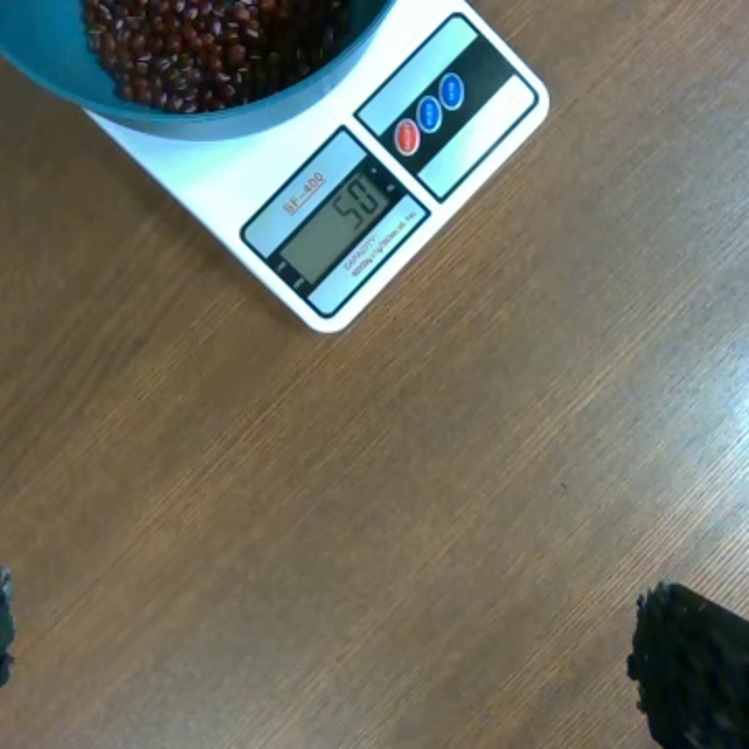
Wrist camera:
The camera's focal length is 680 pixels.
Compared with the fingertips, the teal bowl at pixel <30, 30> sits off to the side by 0.113 m left.
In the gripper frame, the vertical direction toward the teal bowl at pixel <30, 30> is up.
